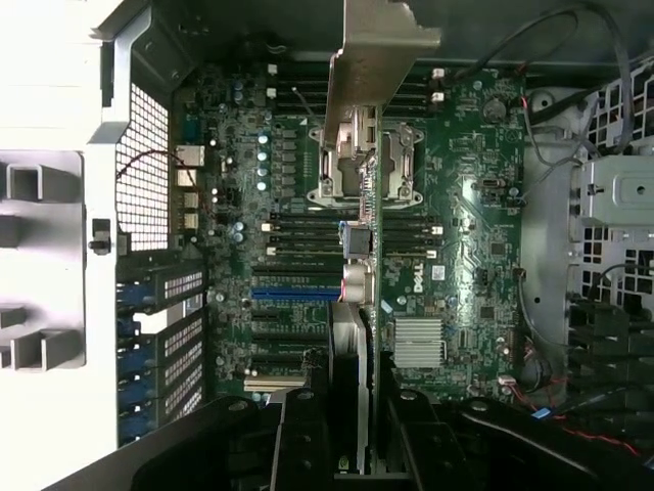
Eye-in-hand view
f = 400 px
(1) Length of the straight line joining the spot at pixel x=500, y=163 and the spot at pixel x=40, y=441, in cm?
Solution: Best guess: 51.0 centimetres.
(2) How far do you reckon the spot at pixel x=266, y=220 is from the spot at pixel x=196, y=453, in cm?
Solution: Around 28.3 centimetres, point to point.
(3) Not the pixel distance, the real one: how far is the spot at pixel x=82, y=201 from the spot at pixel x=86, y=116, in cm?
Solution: Around 8.1 centimetres.
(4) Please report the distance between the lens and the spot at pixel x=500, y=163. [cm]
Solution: The spot at pixel x=500, y=163 sits about 36.1 centimetres away.
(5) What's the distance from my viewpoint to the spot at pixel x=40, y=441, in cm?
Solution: About 38.8 centimetres.
